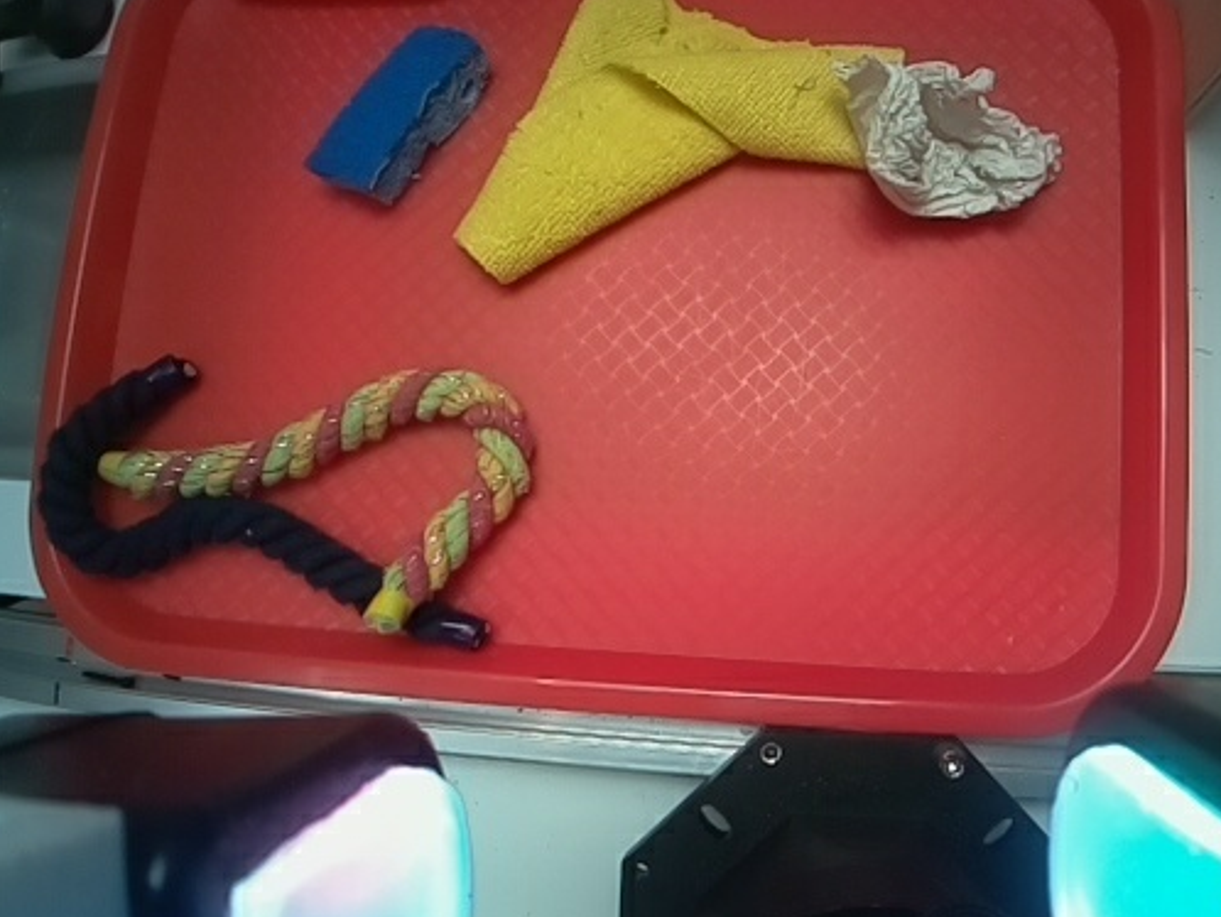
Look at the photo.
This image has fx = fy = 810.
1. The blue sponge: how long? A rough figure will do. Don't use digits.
Seventy-four millimetres.
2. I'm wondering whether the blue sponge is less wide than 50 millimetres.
Yes.
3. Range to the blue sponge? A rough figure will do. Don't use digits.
Two hundred eighty-seven millimetres.
